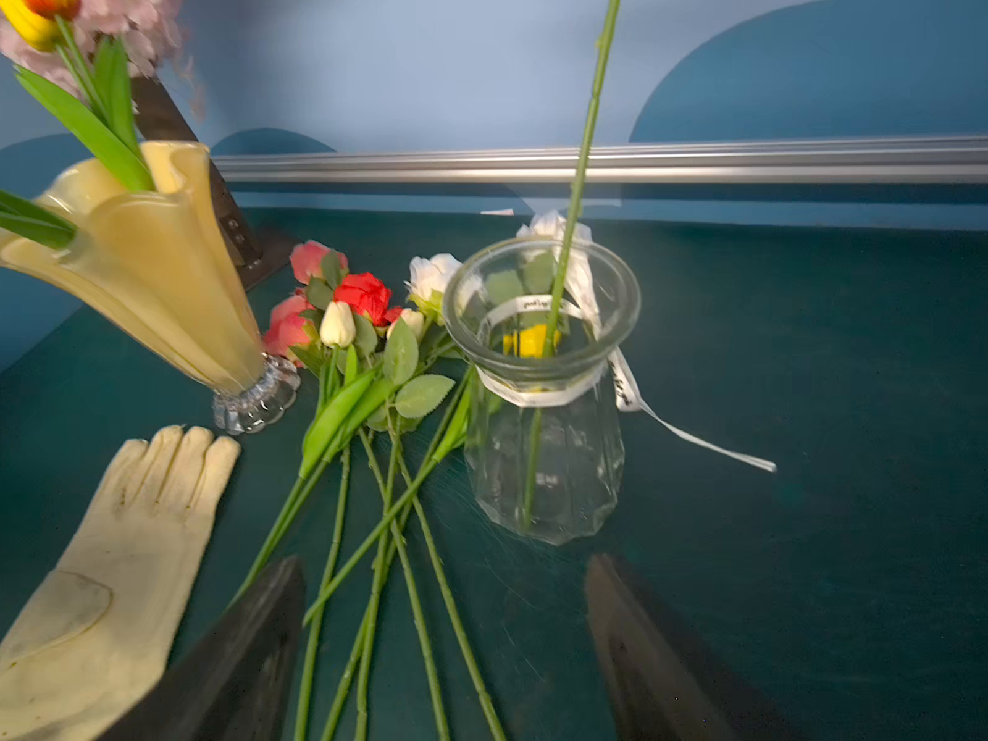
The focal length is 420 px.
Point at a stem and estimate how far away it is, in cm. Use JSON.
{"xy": [343, 492], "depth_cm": 36.0}
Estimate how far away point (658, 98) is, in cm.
44.2
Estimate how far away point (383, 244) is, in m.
0.624
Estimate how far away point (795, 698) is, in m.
0.228
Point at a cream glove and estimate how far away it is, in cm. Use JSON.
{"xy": [79, 659], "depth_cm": 30.4}
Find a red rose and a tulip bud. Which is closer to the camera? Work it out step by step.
Red rose: at (364, 291), depth ~ 45.9 cm
Tulip bud: at (339, 330), depth ~ 41.5 cm
Depths: 41.5 < 45.9
Closer: tulip bud
